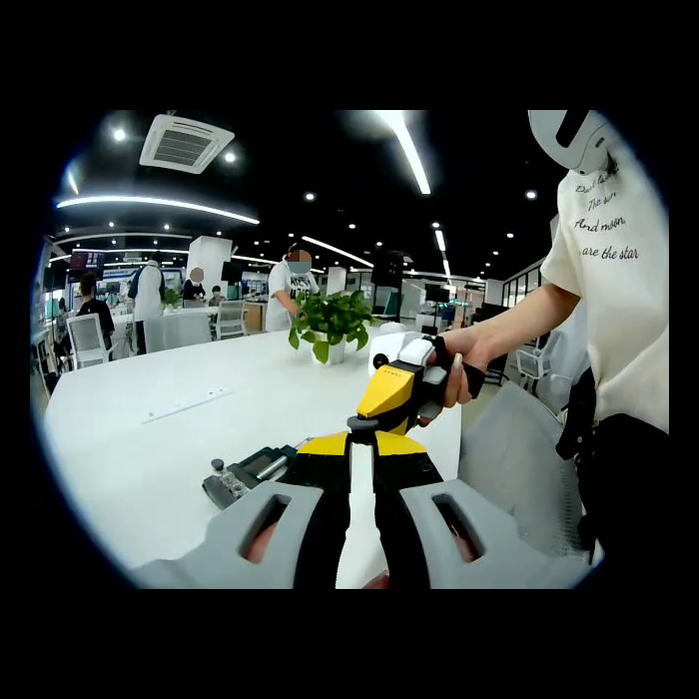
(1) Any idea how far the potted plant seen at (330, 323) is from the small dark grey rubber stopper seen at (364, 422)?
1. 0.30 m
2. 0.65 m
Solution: 2
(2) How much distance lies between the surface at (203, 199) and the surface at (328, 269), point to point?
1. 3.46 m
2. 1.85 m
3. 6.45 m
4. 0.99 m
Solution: 1
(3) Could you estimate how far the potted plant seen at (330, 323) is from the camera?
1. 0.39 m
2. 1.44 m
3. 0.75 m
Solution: 3
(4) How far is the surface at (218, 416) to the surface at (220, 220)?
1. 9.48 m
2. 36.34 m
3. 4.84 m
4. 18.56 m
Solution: 3
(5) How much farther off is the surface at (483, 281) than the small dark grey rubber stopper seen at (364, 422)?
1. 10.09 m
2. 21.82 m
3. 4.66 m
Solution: 3
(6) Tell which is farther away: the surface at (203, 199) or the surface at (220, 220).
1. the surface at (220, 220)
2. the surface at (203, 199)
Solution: 1
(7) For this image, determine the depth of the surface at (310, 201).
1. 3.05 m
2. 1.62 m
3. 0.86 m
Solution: 1
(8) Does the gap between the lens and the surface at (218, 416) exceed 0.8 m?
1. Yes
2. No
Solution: 2
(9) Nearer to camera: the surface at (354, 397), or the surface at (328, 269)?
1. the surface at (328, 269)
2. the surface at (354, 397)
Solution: 2
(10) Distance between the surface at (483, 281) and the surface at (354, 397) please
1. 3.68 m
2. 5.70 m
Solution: 2
